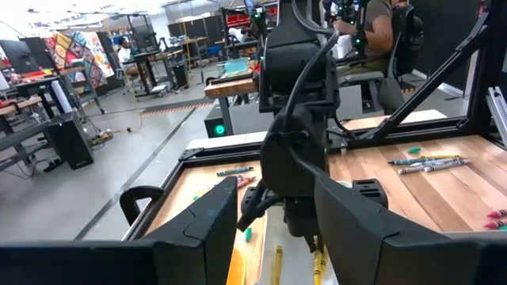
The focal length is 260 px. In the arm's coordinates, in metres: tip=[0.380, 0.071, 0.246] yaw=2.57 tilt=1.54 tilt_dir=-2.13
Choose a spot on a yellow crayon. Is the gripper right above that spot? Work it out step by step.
Yellow crayon: pixel (279, 250)
Spot straight below the gripper: below the picture
Error right in the picture ~ -0.021 m
Error up in the picture ~ 0.210 m
Picture right, in the arm's axes = (cos(yaw), sin(yaw)) = (cos(2.57), sin(2.57)) = (-0.841, 0.541)
Picture up, in the arm's axes = (-sin(yaw), cos(yaw)) = (-0.541, -0.841)
Move = error right * picture right + error up * picture up = -0.021 * (-0.841, 0.541) + 0.210 * (-0.541, -0.841) = (-0.096, -0.188) m
New position = tip + move = (0.380, 0.071) + (-0.096, -0.188) = (0.284, -0.117) m
Distance to move = sqrt((-0.096)**2 + (-0.188)**2) = 0.211 m
Lined up (within 0.02 m)? 0.211 >= 0.02, so no
